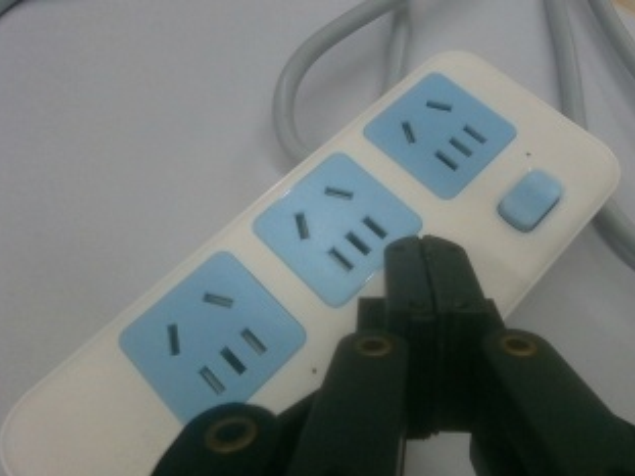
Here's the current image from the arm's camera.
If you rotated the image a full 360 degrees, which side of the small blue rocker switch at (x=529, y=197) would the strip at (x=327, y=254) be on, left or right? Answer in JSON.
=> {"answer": "left"}
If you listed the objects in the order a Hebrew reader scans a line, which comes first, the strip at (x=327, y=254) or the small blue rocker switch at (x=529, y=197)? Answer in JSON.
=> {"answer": "the small blue rocker switch"}
